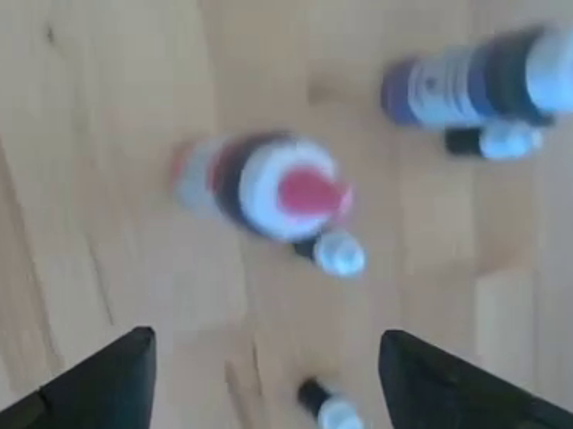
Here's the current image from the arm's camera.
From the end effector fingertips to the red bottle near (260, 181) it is 5 centimeters.
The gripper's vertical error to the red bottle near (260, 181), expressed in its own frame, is 3 centimeters up.
